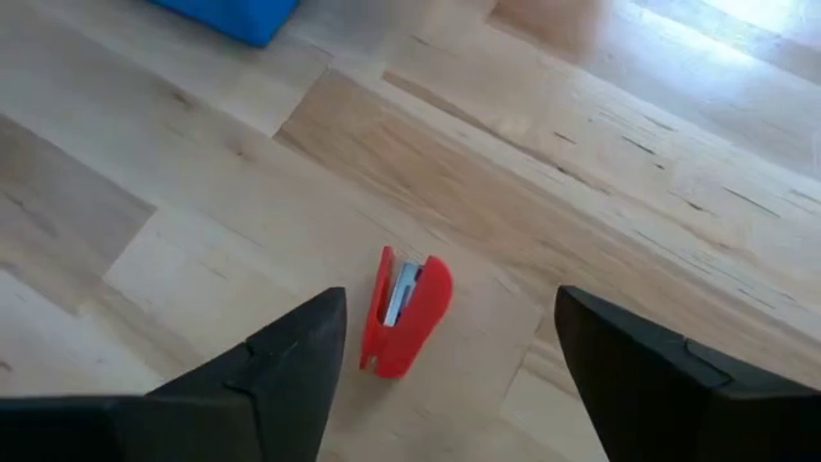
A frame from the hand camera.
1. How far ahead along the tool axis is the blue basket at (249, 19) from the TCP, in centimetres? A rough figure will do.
About 8 cm.
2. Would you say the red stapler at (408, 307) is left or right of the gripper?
Left.
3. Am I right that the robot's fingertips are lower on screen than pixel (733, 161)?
Yes.
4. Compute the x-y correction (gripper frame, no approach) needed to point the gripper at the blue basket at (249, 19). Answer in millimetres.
74 mm left, 76 mm up.
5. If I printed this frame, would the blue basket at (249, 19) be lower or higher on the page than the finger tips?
Higher.
